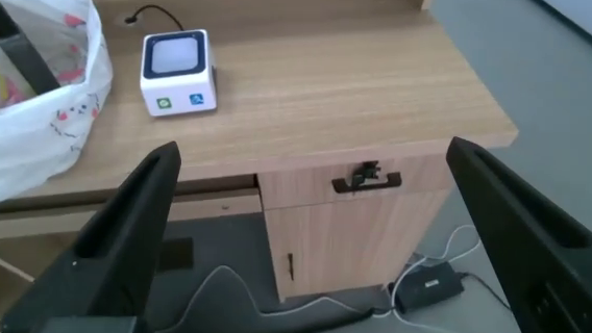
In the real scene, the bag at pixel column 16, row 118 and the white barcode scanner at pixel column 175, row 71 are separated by 7.3 in, point to point.
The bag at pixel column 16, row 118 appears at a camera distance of 13.8 in.
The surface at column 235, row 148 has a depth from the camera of 17.6 in.
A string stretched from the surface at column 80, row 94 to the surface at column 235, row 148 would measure 7.7 in.
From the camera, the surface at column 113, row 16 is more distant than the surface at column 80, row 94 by 10.3 in.
